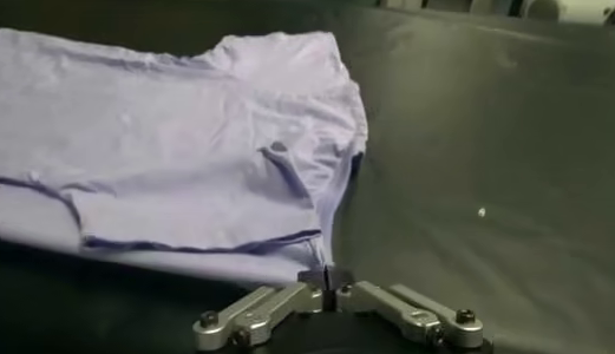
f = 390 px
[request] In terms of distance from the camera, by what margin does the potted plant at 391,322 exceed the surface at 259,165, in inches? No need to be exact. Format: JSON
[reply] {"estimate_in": null}
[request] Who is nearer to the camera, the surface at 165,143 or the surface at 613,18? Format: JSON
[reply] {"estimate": "surface at 165,143"}
